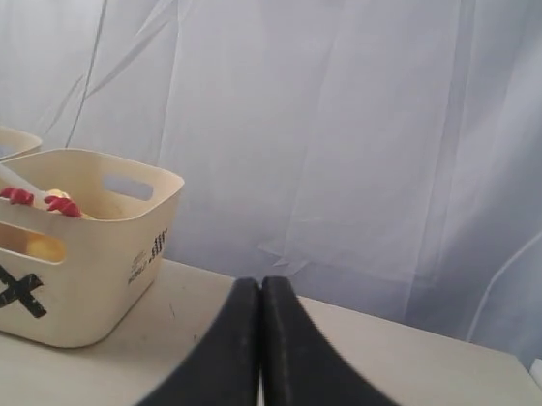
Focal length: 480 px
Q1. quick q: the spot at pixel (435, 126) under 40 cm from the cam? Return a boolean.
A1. False

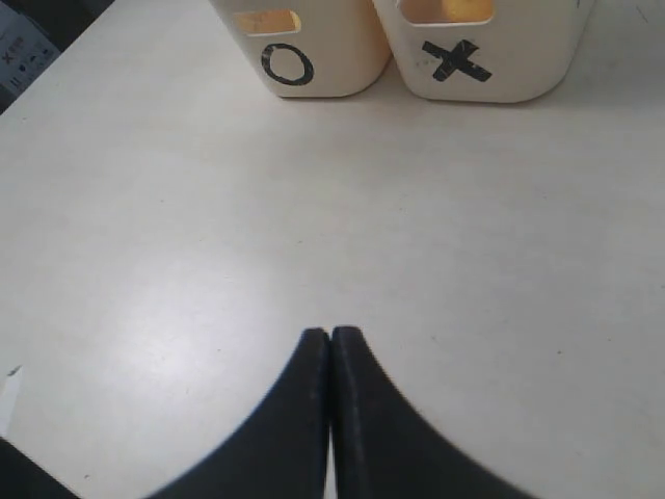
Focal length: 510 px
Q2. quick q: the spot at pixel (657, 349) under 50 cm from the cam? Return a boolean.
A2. True

